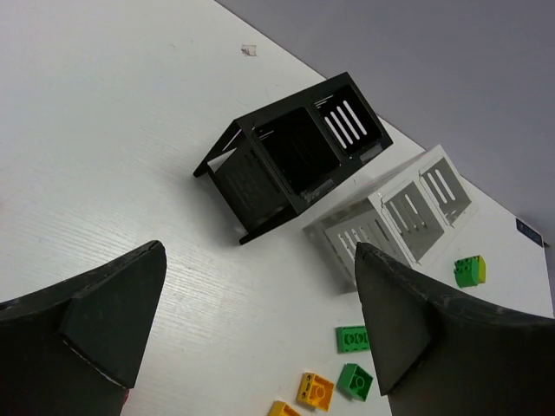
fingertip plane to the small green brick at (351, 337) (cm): 7.4
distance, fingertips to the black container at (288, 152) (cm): 27.4
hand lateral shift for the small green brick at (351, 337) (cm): right 11.1
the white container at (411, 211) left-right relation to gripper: right
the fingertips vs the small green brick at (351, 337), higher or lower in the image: higher
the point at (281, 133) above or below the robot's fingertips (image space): above
